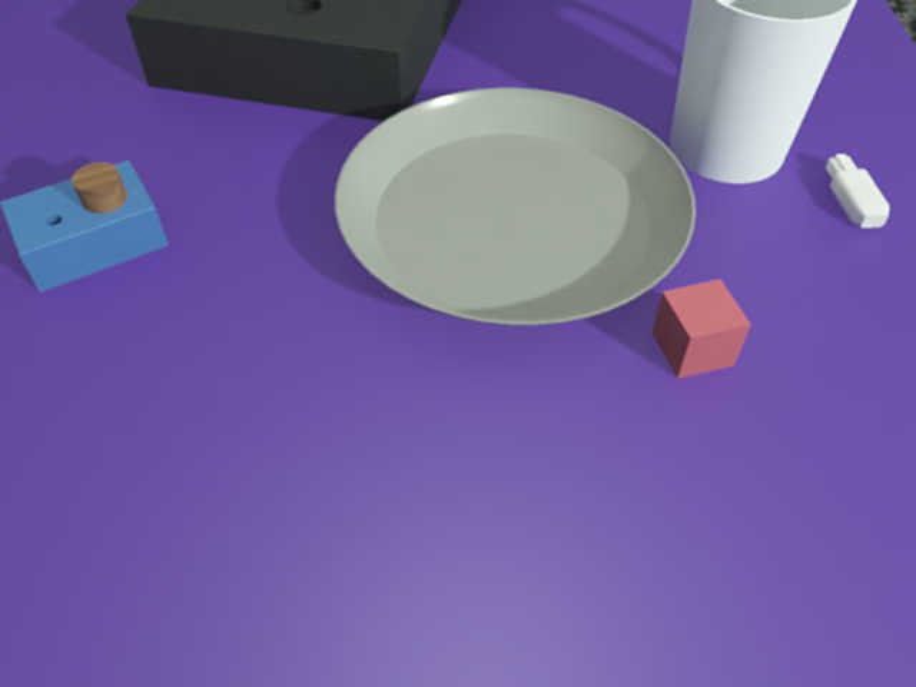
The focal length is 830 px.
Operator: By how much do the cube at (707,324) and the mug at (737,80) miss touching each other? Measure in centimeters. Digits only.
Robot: 10.9
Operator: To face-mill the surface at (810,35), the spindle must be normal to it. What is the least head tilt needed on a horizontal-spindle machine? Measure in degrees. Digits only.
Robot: 3
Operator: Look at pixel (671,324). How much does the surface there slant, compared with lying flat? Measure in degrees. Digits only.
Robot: 89
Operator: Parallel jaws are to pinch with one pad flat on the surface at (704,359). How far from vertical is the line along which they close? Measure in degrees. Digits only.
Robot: 90
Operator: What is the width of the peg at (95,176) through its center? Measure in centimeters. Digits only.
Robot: 2.3
